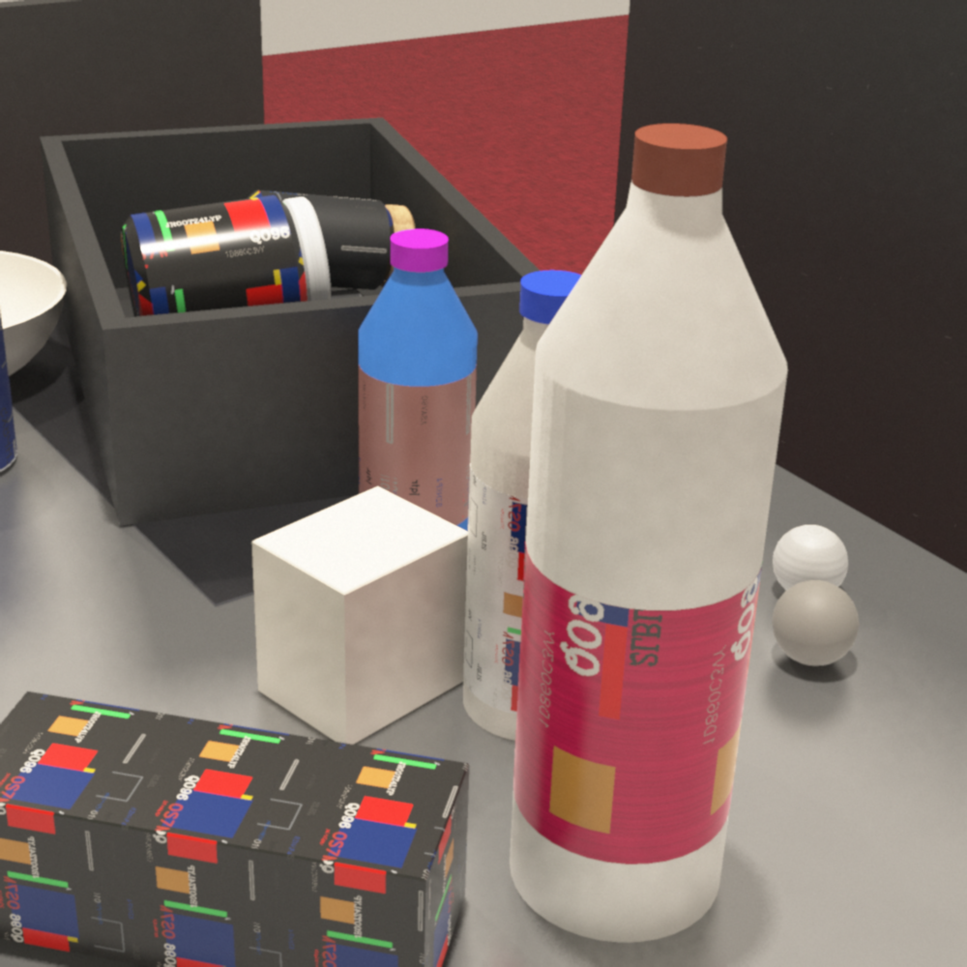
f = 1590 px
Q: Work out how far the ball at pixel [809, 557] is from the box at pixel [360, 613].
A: ~26.3 centimetres
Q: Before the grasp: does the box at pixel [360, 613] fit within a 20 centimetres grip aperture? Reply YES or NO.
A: YES
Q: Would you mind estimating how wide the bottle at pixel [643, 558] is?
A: ~8.5 centimetres
